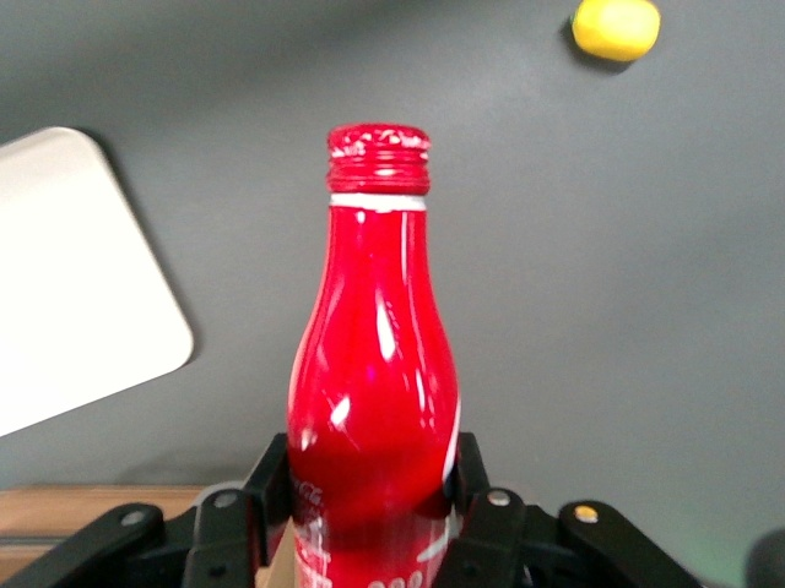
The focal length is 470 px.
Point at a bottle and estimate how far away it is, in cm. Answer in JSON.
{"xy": [374, 404], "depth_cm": 11.9}
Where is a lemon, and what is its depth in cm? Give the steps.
Position in the image: (611, 30)
Opposite edges: (573, 30), (659, 30)
Apparent span = 659 - 573 = 86 px
Physical span ≈ 7.6 cm
Distance from the camera = focal length · physical span / apparent span = 470 · 7.6 / 86 = 41.5 cm
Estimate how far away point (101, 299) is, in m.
0.503
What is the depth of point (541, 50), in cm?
47.4
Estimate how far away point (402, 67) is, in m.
0.473
